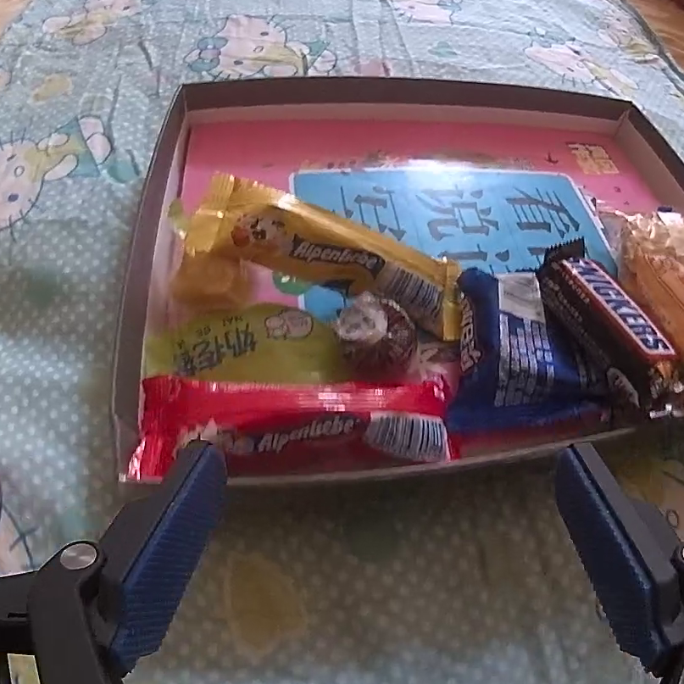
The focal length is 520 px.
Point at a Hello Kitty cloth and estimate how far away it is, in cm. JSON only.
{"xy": [380, 657], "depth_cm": 14.6}
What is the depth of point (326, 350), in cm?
19.3
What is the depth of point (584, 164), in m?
0.32
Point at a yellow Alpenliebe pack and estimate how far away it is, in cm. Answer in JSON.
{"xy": [253, 221], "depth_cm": 18.6}
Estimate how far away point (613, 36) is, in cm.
48.6
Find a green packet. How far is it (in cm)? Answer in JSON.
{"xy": [262, 343], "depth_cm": 18.9}
